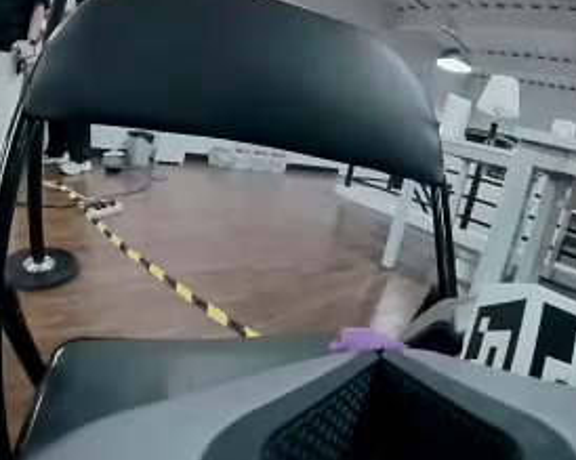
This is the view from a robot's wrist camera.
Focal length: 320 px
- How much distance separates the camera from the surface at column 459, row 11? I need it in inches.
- 132.5 inches or so.
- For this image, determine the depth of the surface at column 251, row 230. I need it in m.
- The surface at column 251, row 230 sits about 1.919 metres away.
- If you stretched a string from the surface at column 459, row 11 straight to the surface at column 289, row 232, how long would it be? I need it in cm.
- Approximately 406.5 centimetres.
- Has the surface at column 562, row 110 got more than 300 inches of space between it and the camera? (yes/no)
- no
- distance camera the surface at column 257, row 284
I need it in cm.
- Its depth is about 132.4 centimetres.
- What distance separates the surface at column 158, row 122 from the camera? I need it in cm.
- Somewhere near 28.4 centimetres.
